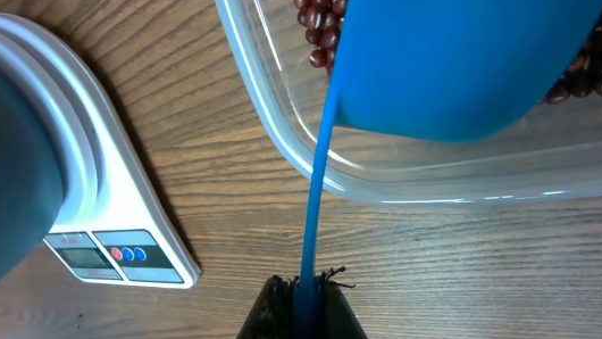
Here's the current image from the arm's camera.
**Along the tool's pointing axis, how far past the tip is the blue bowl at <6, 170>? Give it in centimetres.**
10 cm

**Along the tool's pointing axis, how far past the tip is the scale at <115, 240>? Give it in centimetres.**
16 cm

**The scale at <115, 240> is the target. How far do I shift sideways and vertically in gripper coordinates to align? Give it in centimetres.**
15 cm to the left and 10 cm down

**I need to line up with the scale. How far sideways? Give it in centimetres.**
15 cm to the left

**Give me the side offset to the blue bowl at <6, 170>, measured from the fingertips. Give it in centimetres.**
16 cm to the left

